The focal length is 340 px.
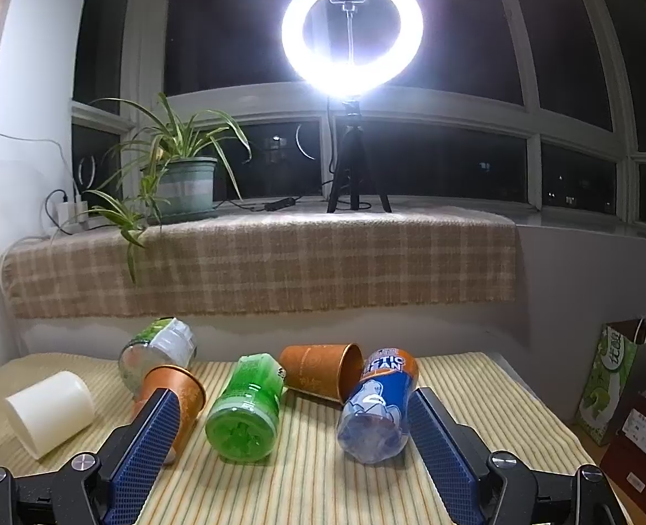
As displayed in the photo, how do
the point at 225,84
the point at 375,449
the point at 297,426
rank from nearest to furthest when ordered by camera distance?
the point at 375,449 → the point at 297,426 → the point at 225,84

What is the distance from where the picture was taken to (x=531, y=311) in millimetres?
515

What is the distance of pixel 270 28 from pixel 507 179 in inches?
43.46

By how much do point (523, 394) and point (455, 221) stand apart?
0.26m

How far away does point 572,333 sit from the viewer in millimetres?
533

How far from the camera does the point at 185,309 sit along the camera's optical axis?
0.48 metres

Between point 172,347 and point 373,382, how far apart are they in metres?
0.23

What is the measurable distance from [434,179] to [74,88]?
4.219 ft

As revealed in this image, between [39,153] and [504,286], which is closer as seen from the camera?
[504,286]

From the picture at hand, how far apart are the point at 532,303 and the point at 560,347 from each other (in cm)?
14.2

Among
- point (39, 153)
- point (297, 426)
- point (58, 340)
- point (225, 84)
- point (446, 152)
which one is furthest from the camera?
point (446, 152)

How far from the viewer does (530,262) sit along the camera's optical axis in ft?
1.62

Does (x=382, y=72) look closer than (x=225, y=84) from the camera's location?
Yes

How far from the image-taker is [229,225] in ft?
1.52

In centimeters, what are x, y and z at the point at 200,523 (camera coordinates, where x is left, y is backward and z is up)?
(9.1, -19.1, -19.8)

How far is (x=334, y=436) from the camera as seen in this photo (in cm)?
30.5

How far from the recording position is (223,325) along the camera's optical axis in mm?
486

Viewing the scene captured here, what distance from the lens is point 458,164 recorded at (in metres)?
1.23

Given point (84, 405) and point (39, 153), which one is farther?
point (39, 153)

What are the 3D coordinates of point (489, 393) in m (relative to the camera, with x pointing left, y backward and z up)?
(-0.210, -0.361, -0.154)

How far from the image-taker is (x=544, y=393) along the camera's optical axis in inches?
22.00

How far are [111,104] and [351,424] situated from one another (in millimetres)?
1265

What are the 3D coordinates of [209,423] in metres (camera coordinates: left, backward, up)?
(0.097, -0.256, -0.136)
